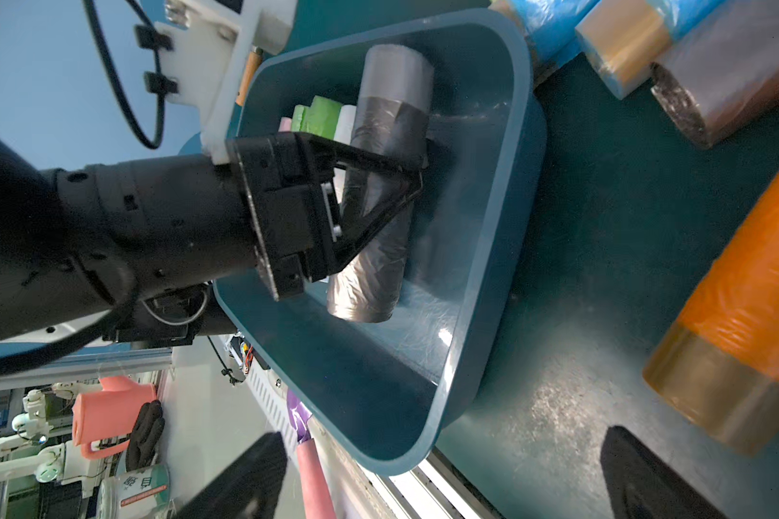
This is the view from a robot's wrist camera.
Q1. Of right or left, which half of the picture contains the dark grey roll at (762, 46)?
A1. right

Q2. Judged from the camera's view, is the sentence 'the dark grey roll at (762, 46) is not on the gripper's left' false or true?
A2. true

